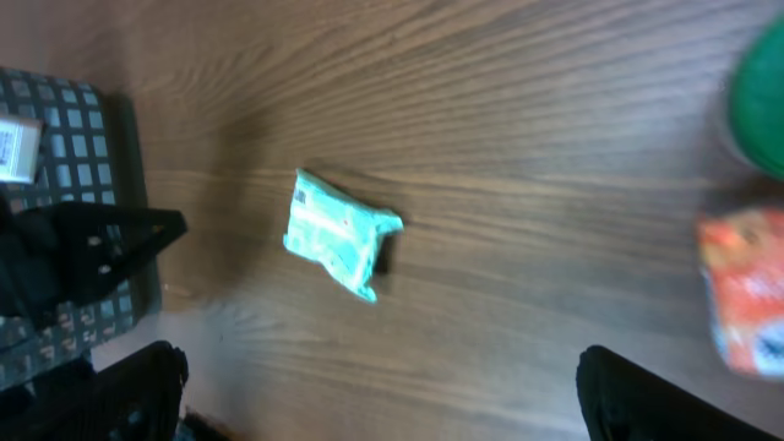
[request] Suppose the robot spins its wrist half a turn around the camera's viewing axis. Would the green-lidded jar at pixel (755,97) then appear right or left of the green packet at pixel (338,228)? Format: JSON
[reply] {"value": "left"}
[request] If depth is the z coordinate along the optical axis, pointing away from the lens, is the depth of the green-lidded jar at pixel (755,97) higher than that of the green packet at pixel (338,228)? Format: JSON
[reply] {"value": "no"}
[request] Sweeping the green packet at pixel (338,228) farther from the green-lidded jar at pixel (755,97): fingers go on which side of the green packet at pixel (338,228), right or left, in the camera view? Format: JSON
[reply] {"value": "right"}
[request] To get the green packet at pixel (338,228) sharp after focusing on the green-lidded jar at pixel (755,97), would the focus have to move closer in? Format: JSON
[reply] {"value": "no"}
